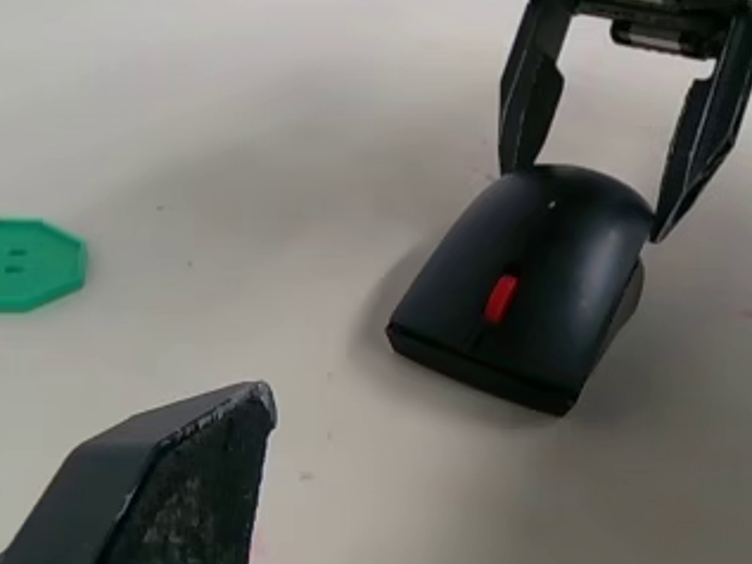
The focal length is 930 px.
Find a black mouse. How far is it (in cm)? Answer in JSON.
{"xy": [527, 290], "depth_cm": 26.2}
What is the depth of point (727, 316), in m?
0.321
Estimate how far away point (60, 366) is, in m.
0.229
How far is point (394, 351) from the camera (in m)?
0.265
